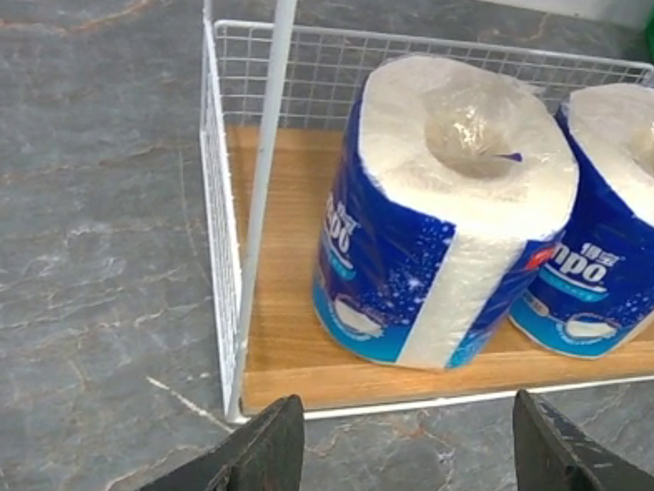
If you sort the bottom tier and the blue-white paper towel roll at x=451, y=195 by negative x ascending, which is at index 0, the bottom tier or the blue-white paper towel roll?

the blue-white paper towel roll

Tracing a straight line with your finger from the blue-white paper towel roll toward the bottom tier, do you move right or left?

left

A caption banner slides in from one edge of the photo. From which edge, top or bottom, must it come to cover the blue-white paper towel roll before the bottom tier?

top

